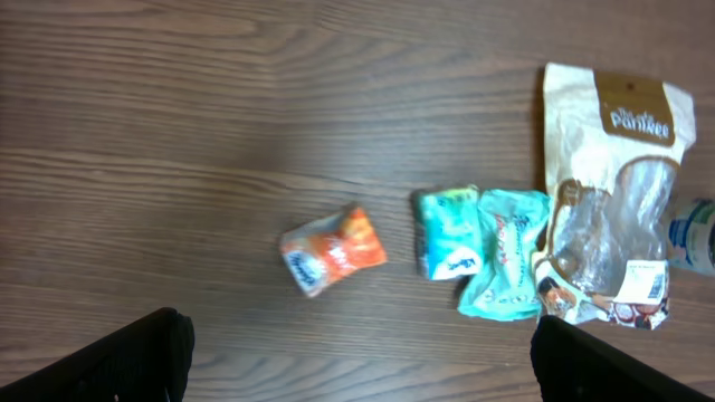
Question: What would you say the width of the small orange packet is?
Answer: The span of the small orange packet from edge to edge is 7.2 centimeters.

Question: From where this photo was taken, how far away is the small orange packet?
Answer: In camera coordinates, the small orange packet has a depth of 28.3 centimeters.

